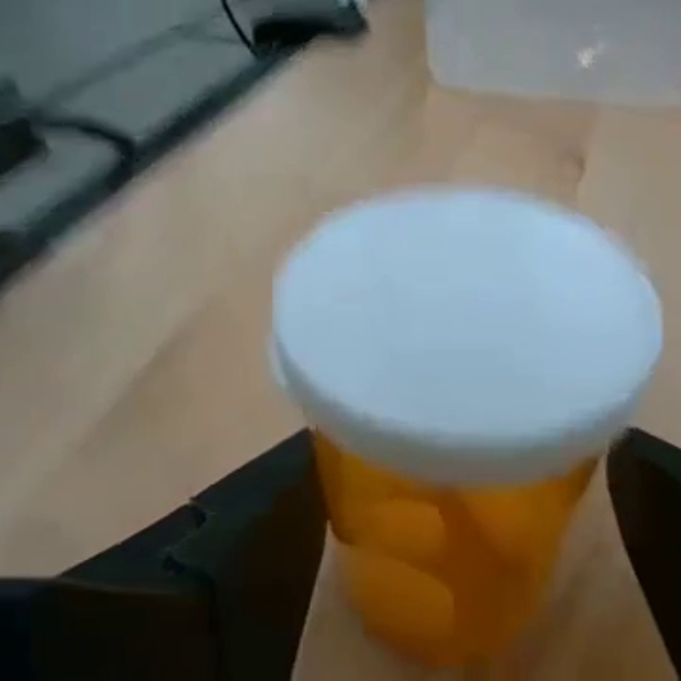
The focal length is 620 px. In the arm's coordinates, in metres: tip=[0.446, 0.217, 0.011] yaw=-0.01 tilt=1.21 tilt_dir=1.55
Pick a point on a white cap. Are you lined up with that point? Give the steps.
White cap: pixel (468, 328)
Going straight down, the gripper lands at: (480, 450)
Offset right in the image: about -0.006 m
Offset up in the image: about -0.015 m (measured parallel to the ground, though from here the point appears above the landing spot)
Image right, in the arm's axes = (cos(yaw), sin(yaw)) = (cos(-0.01), sin(-0.01)) = (1.000, -0.010)
Image up, in the arm's axes = (-sin(yaw), cos(yaw)) = (0.010, 1.000)
Move = offset right * image right + offset up * image up = -0.006 * (1.000, -0.010) + (-0.015) * (0.010, 1.000) = (-0.006, -0.015) m
Goal = tip + move = (0.446, 0.217) + (-0.006, -0.015) = (0.440, 0.202) m
Length of the move = sqrt((-0.006)^2 + (-0.015)^2) = 0.016 m
Lined up (within 0.02 m)? 0.016 < 0.02, so yes
